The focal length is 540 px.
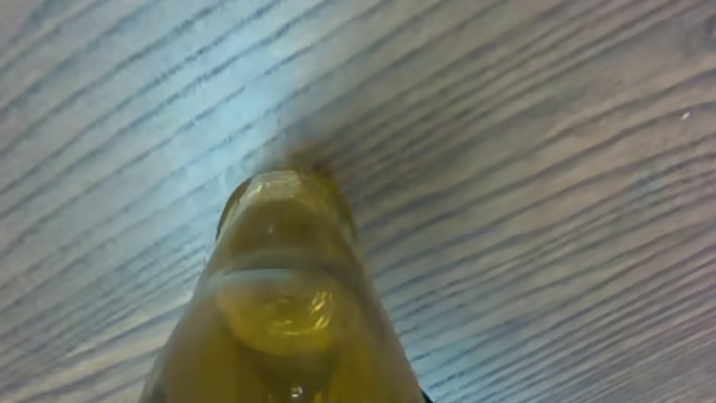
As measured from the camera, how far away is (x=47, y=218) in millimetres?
191

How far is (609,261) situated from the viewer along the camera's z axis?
0.216 meters

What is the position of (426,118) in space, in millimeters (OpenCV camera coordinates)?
(24, -30, 199)

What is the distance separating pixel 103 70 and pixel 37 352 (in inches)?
4.49

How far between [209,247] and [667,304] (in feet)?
0.591

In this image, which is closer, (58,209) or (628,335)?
(58,209)

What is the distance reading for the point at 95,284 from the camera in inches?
7.78

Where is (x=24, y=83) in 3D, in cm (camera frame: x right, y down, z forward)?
(-12.0, -4.2, 18.2)

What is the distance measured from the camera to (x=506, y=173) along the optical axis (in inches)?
8.08

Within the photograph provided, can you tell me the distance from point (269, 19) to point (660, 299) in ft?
0.604

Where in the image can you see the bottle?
[282,337]

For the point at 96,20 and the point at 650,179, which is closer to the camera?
the point at 96,20

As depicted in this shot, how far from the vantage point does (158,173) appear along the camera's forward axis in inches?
7.58

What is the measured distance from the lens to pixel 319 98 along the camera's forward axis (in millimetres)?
193

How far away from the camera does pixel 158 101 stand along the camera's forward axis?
0.188 m

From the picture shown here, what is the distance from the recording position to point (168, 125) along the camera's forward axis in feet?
0.622

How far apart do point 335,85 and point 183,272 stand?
9.1cm

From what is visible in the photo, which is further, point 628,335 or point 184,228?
point 628,335
